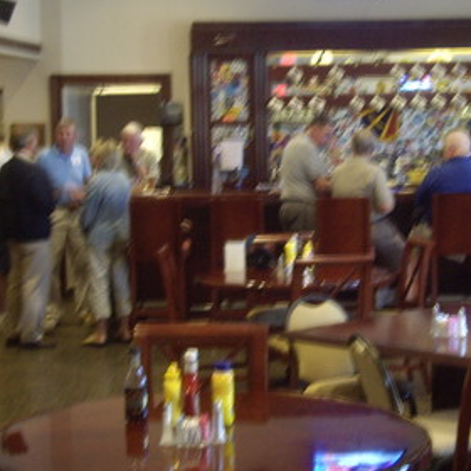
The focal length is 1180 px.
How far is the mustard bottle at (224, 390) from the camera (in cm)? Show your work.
Edge pixels: (225, 360), (225, 427)
Actual span ≈ 19.0 cm
Span in pixels = 427 − 360 = 67 px
Depth = focal length × actual span / span in pixels = 1180 × 19.0 / 67 = 334.6 cm
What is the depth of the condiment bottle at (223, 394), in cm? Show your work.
Edge pixels: (222, 361), (225, 427)
Actual span ≈ 18.7 cm
Span in pixels = √((225 − 222)² + (427 − 361)²) = 66 px
Depth = focal length × actual span / span in pixels = 1180 × 18.7 / 66 = 334.3 cm
